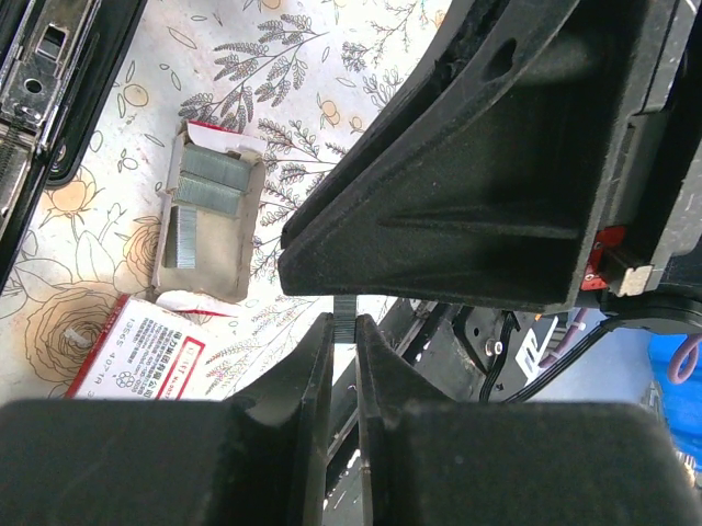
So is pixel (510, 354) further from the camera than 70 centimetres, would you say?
no
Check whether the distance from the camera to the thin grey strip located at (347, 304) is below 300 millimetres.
yes
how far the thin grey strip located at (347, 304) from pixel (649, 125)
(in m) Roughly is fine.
around 0.09 metres
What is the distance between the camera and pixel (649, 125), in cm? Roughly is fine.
around 9 centimetres
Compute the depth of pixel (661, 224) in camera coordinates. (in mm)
around 97 millimetres
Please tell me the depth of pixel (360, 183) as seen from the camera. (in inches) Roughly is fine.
around 4 inches
